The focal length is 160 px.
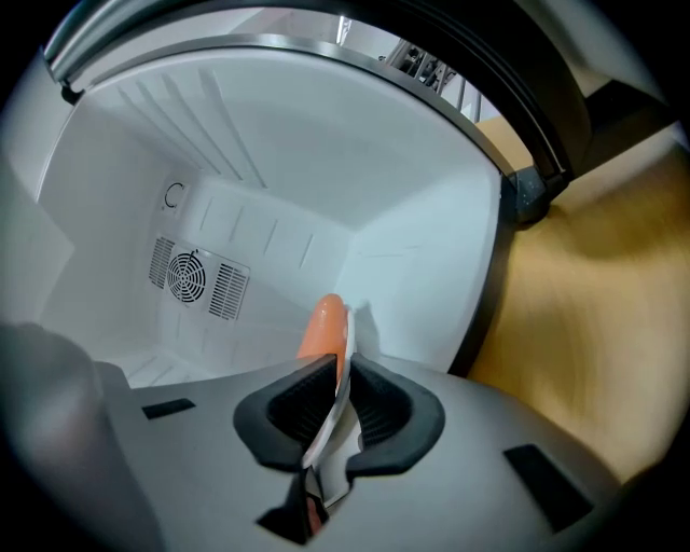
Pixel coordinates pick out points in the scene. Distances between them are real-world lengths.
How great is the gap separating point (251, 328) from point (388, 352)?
0.756 ft

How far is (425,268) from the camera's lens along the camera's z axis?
9.4cm

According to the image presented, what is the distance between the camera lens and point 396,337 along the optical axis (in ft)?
0.319

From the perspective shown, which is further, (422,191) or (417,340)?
(422,191)

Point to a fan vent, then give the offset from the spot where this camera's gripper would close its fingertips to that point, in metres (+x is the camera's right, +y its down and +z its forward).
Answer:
[192,277], offset (-0.234, -0.046, 0.097)

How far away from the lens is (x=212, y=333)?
0.730 ft

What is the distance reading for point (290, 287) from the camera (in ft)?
0.814

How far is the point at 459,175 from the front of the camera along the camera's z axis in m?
0.075

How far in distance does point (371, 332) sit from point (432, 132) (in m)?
0.139

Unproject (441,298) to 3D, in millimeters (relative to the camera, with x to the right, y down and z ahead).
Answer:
(51, 13, 77)

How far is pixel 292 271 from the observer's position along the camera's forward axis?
24.7 cm

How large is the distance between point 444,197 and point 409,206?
3.9 centimetres

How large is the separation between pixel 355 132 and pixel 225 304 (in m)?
0.280

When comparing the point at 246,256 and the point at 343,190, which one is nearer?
the point at 343,190

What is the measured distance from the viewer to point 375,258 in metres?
0.163

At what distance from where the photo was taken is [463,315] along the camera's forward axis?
0.065m

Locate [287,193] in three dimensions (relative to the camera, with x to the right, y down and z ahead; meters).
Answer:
(-0.078, -0.109, 0.204)

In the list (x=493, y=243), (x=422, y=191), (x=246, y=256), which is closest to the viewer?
(x=493, y=243)
